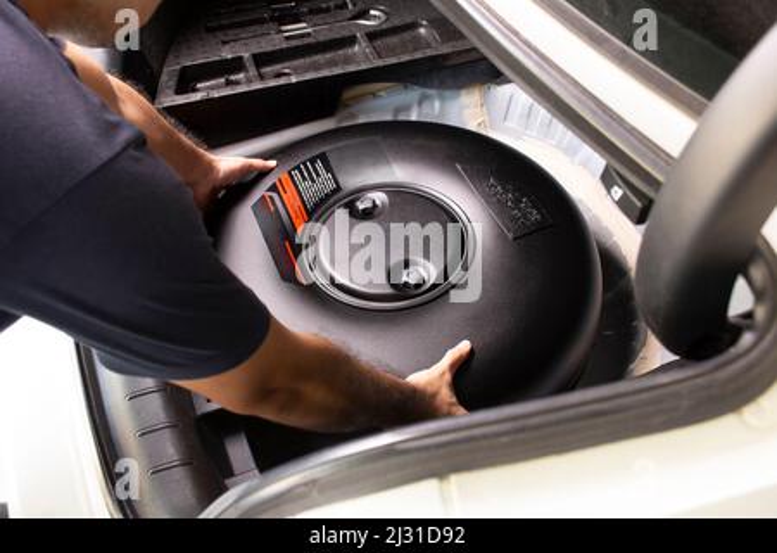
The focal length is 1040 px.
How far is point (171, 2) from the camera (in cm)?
188.3
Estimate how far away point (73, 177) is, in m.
1.00
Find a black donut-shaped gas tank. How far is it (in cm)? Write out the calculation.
Position in the image: (498, 286)
Edges: (249, 192), (598, 317)
Size in the image = sqrt((598 - 249)^2 + (317 - 192)^2) = 371 px
True size: about 53.2 cm
Distance from the camera = focal length * true size / size in the image = 1040 * 53.2 / 371 = 149.1 cm
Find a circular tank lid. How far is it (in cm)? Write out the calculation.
Position in the image: (389, 247)
Edges: (304, 256), (473, 237)
Size in the image = sqrt((473 - 304)^2 + (256 - 237)^2) = 170 px
True size: about 24.6 cm
Distance from the camera = focal length * true size / size in the image = 1040 * 24.6 / 170 = 150.5 cm
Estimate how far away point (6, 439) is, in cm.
120.6
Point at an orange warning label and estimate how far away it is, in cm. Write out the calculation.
Position in the image: (292, 203)
Edges: (282, 175), (303, 227)
Size in the image = sqrt((303 - 282)^2 + (227 - 175)^2) = 56 px
True size: about 8.4 cm
Distance from the camera = focal length * true size / size in the image = 1040 * 8.4 / 56 = 156.0 cm
